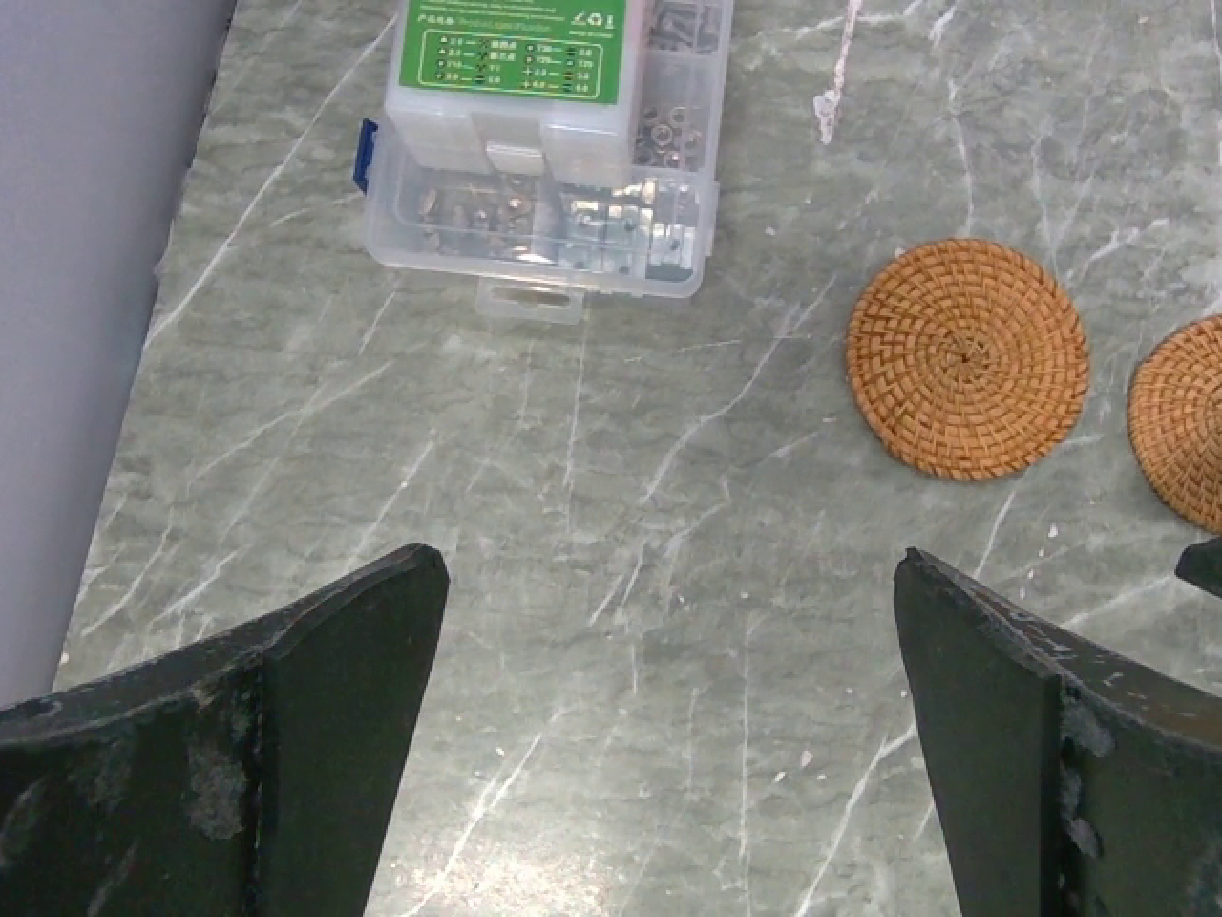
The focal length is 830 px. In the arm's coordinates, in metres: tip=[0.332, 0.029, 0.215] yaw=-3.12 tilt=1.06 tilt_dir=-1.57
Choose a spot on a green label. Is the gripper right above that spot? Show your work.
Green label: at (518, 52)
Where the gripper would land: (661, 589)
Gap right in the picture ≈ -0.054 m
Gap up in the picture ≈ 0.180 m
Picture right, in the arm's axes = (cos(yaw), sin(yaw)) = (cos(-3.12), sin(-3.12)) = (-1.000, -0.022)
Picture up, in the arm's axes = (-sin(yaw), cos(yaw)) = (0.022, -1.000)
Move = gap right × picture right + gap up × picture up = -0.054 × (-1.000, -0.022) + 0.180 × (0.022, -1.000) = (0.058, -0.179) m
New position = tip + move = (0.332, 0.029) + (0.058, -0.179) = (0.390, -0.150) m
Distance to move = √(0.058² + (-0.179)²) = 0.188 m
Lined up (within 0.02 m)? 0.188 ≥ 0.02, so no
